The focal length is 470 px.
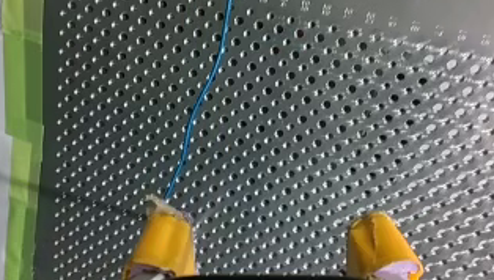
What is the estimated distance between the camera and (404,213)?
467 mm

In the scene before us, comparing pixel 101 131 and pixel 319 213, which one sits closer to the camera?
pixel 319 213

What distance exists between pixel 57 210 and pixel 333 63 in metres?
0.378

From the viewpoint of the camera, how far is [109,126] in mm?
535

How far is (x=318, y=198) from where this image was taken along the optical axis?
0.489 meters

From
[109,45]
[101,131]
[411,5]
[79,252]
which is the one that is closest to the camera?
[411,5]

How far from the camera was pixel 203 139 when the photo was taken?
0.506 m

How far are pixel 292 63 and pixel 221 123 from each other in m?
0.098

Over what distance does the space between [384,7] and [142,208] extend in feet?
1.118

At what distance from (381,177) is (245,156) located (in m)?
0.140

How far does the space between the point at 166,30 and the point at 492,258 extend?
15.56 inches

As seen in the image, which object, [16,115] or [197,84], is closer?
[197,84]

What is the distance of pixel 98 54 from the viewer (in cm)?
51.2

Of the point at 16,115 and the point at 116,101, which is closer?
the point at 116,101

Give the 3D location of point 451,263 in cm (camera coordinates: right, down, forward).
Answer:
(20.7, 12.4, 46.8)

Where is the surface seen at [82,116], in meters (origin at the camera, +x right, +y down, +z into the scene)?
(-0.184, -0.025, 0.541)

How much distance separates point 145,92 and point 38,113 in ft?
0.459

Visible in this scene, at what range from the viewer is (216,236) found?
0.537 meters

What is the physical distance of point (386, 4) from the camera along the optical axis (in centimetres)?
41.9

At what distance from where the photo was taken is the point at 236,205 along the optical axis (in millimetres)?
519

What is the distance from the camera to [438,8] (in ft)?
1.338

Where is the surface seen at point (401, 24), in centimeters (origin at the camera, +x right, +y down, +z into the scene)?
(13.7, -10.2, 42.0)

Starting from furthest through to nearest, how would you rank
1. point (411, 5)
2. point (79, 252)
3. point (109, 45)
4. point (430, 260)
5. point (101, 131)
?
point (79, 252), point (101, 131), point (109, 45), point (430, 260), point (411, 5)
